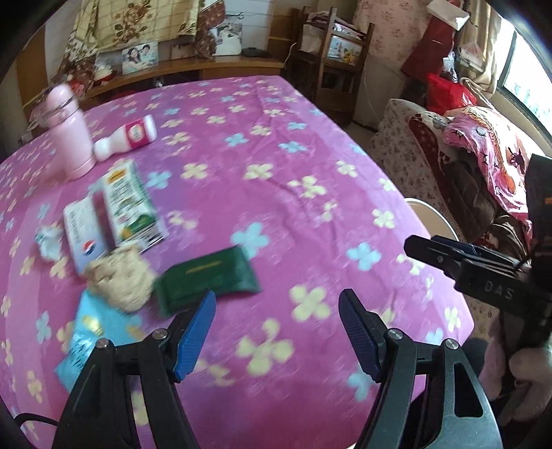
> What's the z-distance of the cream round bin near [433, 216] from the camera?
Close to 45.0 cm.
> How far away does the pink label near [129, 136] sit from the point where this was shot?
24.5 cm, roughly.
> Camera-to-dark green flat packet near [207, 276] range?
I'd estimate 17.2 cm.
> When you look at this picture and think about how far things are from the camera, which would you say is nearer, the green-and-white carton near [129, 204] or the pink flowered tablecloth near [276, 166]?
Should be the green-and-white carton.
